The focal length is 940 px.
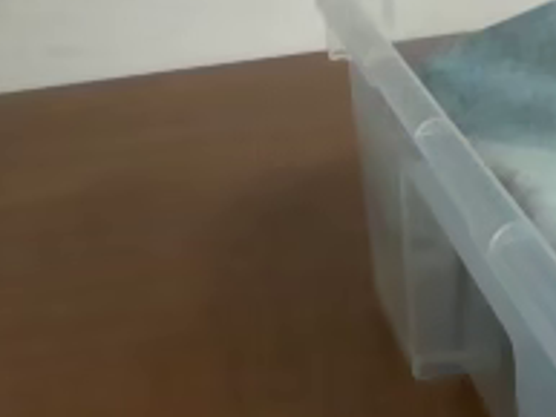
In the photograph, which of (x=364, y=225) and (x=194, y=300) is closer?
(x=194, y=300)

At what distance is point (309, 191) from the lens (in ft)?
1.582

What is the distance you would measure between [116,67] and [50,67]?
4.4cm

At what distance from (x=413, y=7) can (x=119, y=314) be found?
0.179 metres

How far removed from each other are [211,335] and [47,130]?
0.229 m

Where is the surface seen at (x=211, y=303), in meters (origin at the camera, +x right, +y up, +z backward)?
(-0.030, -0.041, -0.407)

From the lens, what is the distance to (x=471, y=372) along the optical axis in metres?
0.353

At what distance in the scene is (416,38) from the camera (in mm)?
381

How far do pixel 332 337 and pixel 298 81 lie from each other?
24.9 cm

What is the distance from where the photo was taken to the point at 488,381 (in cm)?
33.9

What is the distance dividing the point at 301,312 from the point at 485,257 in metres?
0.206

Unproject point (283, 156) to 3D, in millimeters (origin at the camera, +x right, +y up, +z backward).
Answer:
(2, 28, -514)

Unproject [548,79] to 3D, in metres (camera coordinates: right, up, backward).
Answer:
(0.094, 0.046, -0.335)

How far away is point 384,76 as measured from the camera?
275 mm

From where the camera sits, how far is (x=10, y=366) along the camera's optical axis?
379mm

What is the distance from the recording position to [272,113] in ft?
1.838

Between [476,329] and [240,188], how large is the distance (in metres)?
0.181

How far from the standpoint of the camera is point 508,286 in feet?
0.620

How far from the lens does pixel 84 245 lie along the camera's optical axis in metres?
0.450

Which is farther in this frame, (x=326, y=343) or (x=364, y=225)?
(x=364, y=225)
